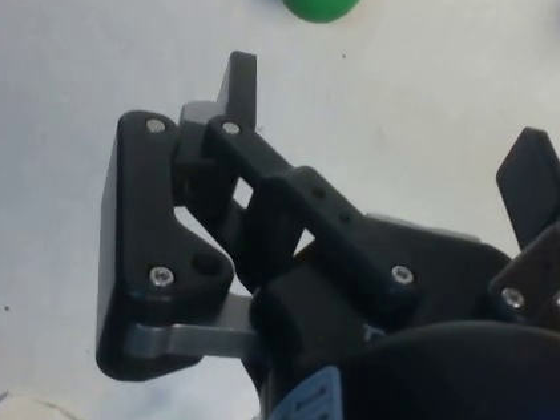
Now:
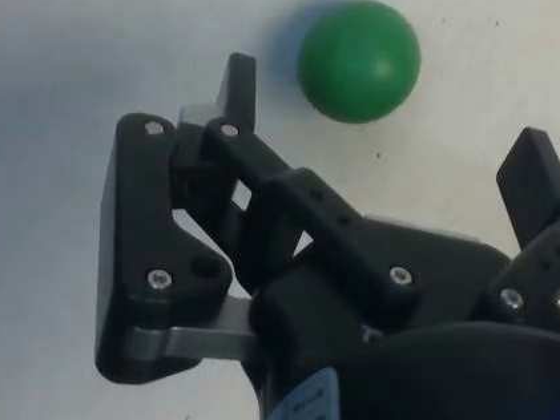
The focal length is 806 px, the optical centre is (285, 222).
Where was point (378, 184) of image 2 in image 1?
[344, 80]
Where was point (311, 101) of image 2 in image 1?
[287, 7]
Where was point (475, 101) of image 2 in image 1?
[416, 11]
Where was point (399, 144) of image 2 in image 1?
[359, 47]
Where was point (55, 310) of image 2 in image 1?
[93, 188]
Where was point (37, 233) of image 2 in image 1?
[80, 122]
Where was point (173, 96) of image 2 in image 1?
[183, 8]
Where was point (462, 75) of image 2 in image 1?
out of view
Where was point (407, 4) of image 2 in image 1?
out of view
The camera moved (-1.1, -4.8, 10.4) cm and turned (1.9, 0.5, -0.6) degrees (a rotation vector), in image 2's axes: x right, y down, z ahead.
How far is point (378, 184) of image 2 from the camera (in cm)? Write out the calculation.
In image 1: (344, 80)
Lens distortion: small
With the camera's turn undone = (344, 80) rotated by (-1.9, -0.5, 0.6) degrees = (338, 108)
Disparity in y = 108 - 184 = -76 px
Pixels from centre = 108 - 222 = -114 px
Depth = (focal length · move down - pixels from centre · move ahead) / disparity = (806 · (-4.8) - (-114) · 10.4) / (-76) = (-3868.8 - (-1185.6)) / (-76) = -2683.2 / (-76) = 35.3 cm
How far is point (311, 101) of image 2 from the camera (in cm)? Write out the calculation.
In image 1: (287, 7)
Lens distortion: small
With the camera's turn undone = (287, 7) rotated by (-1.9, -0.5, 0.6) degrees = (282, 35)
Disparity in y = 35 - 101 = -66 px
Pixels from centre = 35 - 222 = -187 px
Depth = (focal length · move down - pixels from centre · move ahead) / disparity = (806 · (-4.8) - (-187) · 10.4) / (-66) = (-3868.8 - (-1944.8)) / (-66) = -1924 / (-66) = 29.2 cm
